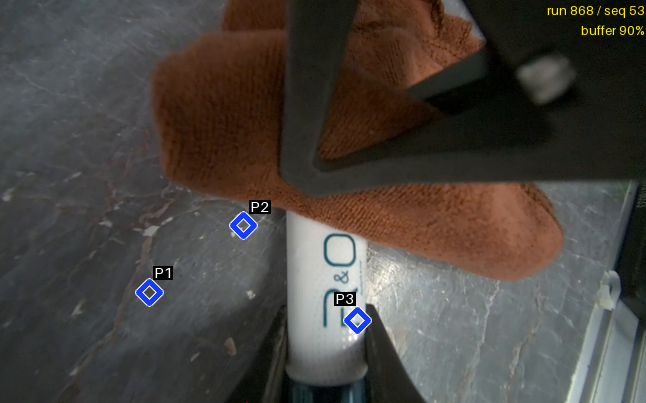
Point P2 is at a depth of 103 millimeters.
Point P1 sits 88 millimeters from the camera.
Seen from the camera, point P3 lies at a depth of 75 millimeters.
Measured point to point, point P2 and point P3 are 61 millimeters apart.
